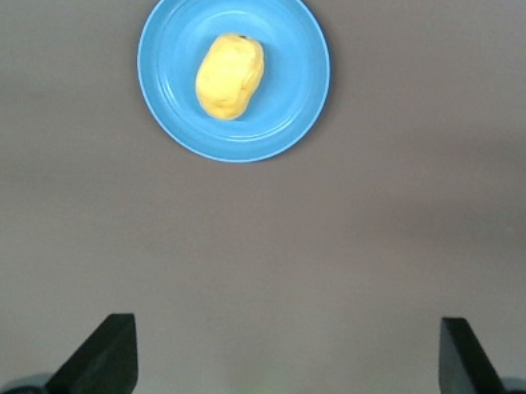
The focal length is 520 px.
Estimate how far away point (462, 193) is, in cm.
58.8
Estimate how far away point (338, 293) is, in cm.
62.3
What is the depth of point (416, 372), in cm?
65.0
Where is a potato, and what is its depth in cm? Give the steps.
Position in the image: (229, 76)
Endpoints: (210, 115), (248, 37)
Apparent size = √((248 − 210)² + (115 − 37)²) = 87 px
Physical size ≈ 8.8 cm
Depth = focal length × physical size / apparent size = 520 × 8.8 / 87 = 52.6 cm
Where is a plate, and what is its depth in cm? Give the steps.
Position in the image: (297, 117)
Endpoints: (137, 67), (330, 67)
Apparent size = 330 − 137 = 193 px
Physical size ≈ 20.1 cm
Depth = focal length × physical size / apparent size = 520 × 20.1 / 193 = 54.2 cm
